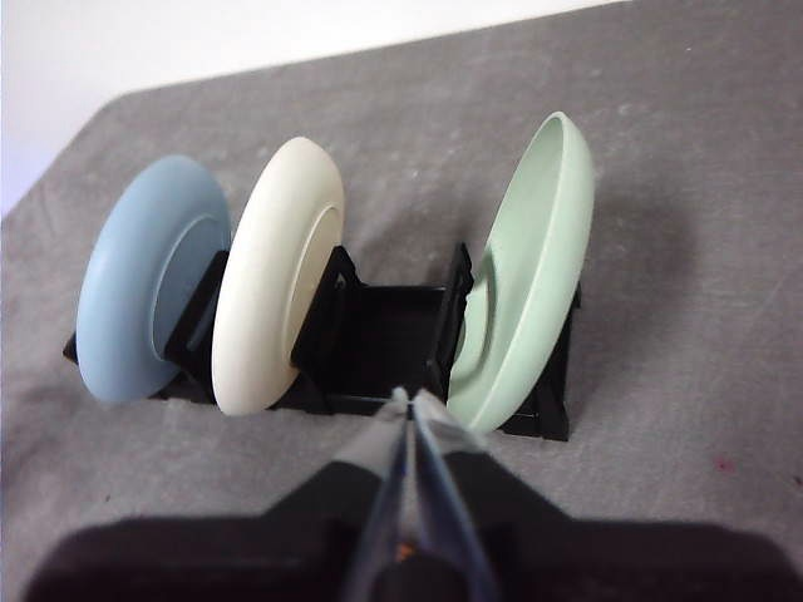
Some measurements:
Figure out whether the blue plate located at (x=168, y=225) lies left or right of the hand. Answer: Left
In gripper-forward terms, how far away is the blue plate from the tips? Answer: 27.7 cm
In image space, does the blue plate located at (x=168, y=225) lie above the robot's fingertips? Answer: Yes
